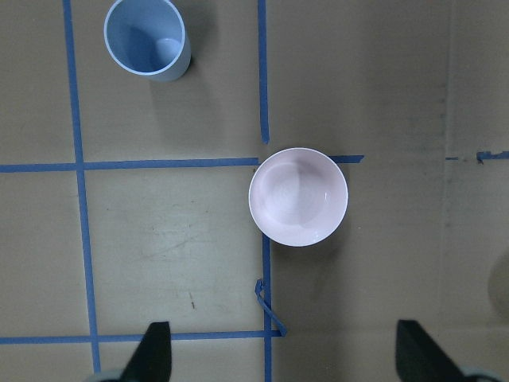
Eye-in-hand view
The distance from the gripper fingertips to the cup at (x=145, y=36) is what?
0.396 m
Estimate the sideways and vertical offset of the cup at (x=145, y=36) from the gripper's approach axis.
left 0.144 m, up 0.213 m
